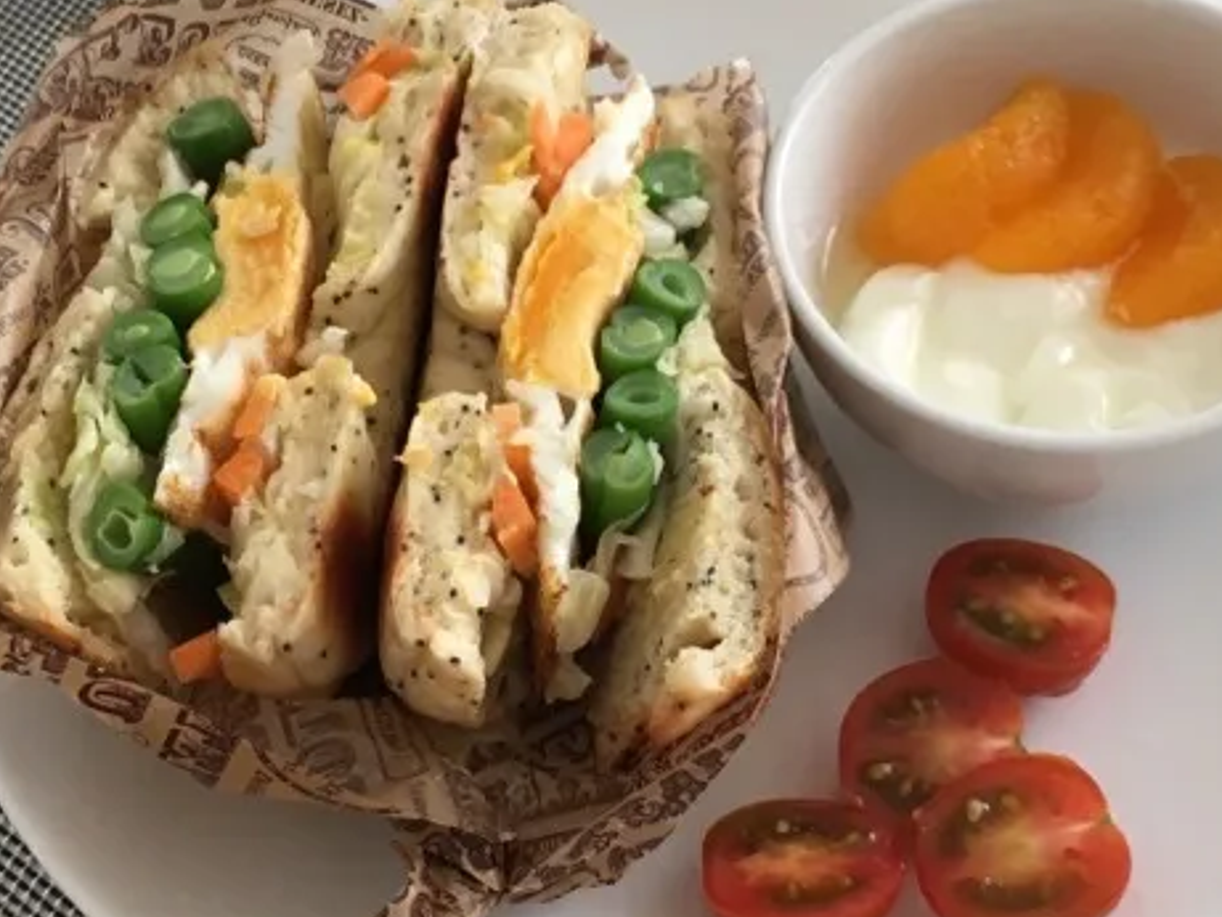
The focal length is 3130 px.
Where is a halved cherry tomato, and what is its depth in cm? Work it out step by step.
Pixel: (1021, 854)
Edges: (915, 854), (1130, 854)
Span in the image = 1130 - 915 = 215 px
Actual span ≈ 3.0 cm
Depth = focal length * actual span / span in the image = 3130 * 3.0 / 215 = 43.7 cm
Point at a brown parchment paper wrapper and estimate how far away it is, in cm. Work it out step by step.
Pixel: (364, 740)
Edges: (54, 56), (531, 899)
Span in the image = sqrt((531 - 54)^2 + (899 - 56)^2) = 969 px
Actual span ≈ 14.6 cm
Depth = focal length * actual span / span in the image = 3130 * 14.6 / 969 = 47.2 cm
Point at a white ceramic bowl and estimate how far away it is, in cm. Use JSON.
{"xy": [1178, 102], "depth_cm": 52.0}
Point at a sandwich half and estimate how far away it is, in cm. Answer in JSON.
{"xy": [348, 367], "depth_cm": 48.8}
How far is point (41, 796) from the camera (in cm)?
46.9
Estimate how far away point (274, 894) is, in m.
0.466
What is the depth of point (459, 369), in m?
0.501
